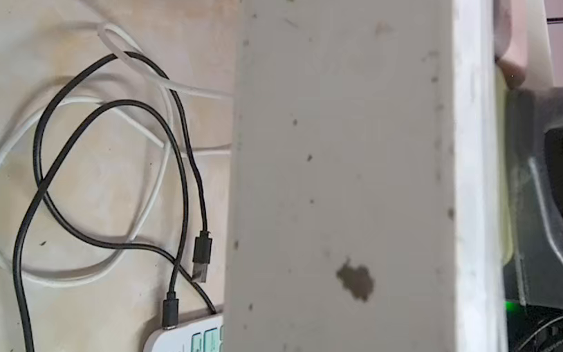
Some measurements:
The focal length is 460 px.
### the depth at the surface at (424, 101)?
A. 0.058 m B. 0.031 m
A

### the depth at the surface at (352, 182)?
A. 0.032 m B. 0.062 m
B

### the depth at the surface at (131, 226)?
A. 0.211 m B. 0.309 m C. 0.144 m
B

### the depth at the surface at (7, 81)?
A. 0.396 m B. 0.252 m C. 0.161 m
B

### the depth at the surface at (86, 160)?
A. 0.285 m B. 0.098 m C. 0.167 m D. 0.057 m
A

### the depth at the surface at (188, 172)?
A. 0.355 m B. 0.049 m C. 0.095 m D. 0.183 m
A

